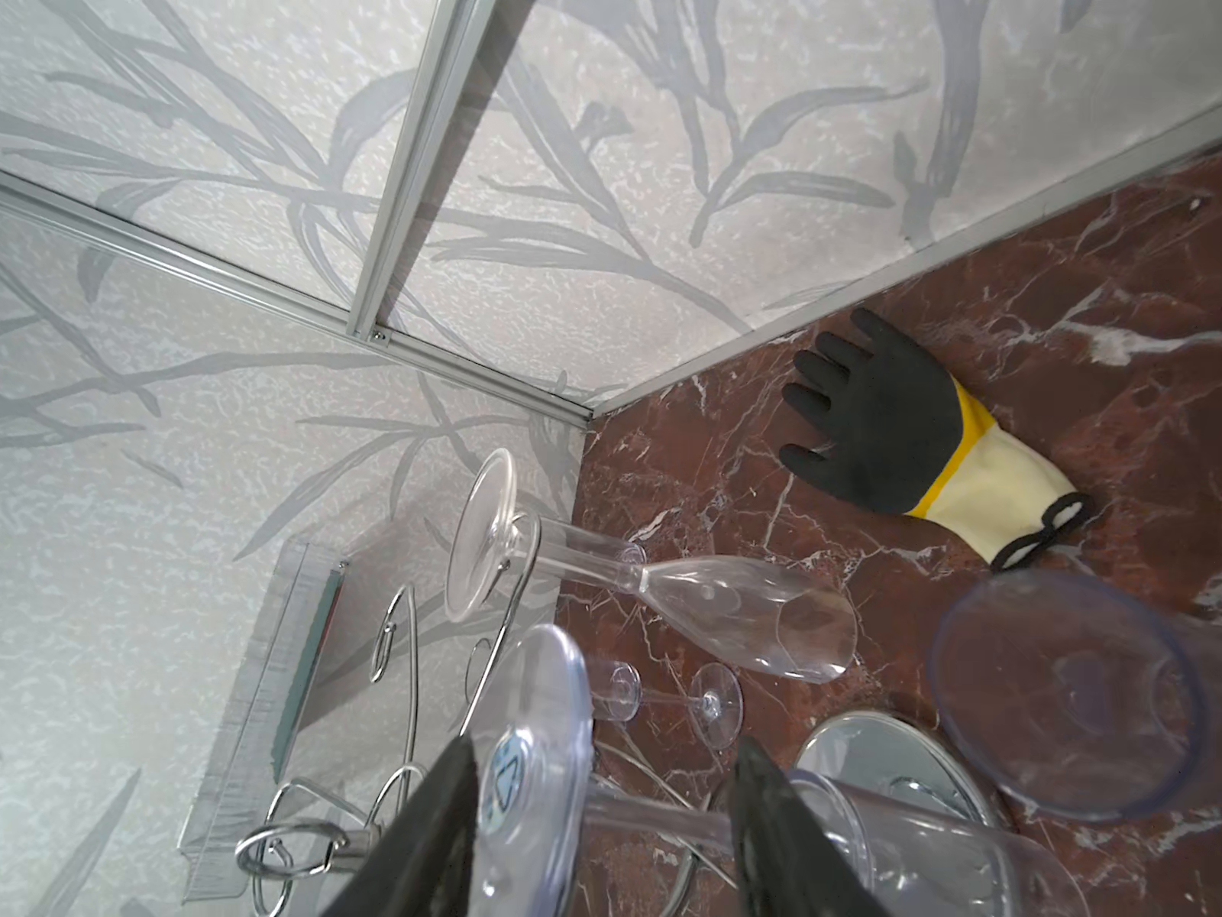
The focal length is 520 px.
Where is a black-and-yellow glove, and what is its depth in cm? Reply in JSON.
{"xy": [922, 456], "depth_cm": 36.2}
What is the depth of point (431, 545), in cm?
80.7
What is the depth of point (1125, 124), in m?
0.333
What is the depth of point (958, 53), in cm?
31.6
